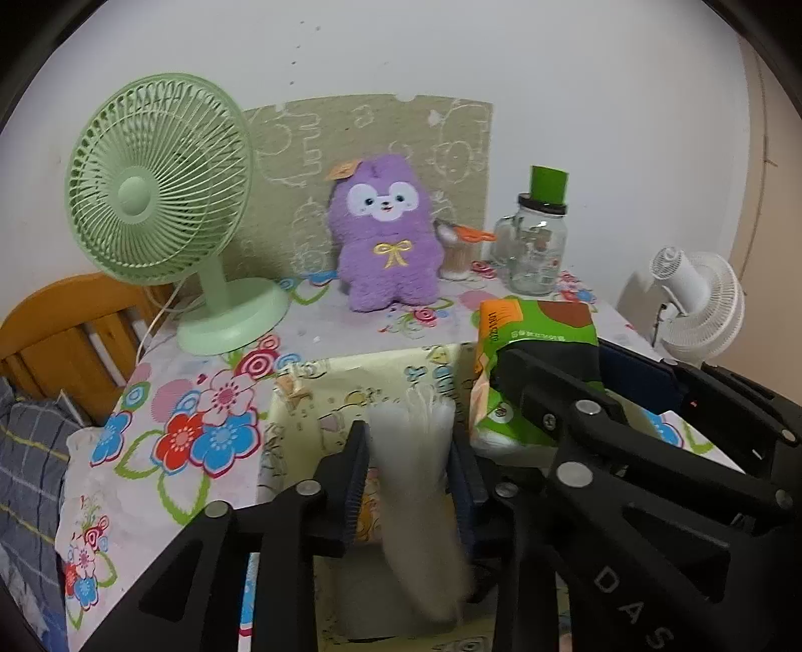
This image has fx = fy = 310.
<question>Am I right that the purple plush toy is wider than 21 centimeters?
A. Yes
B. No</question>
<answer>B</answer>
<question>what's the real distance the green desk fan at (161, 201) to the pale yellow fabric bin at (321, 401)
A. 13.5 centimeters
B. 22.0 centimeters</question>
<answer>B</answer>
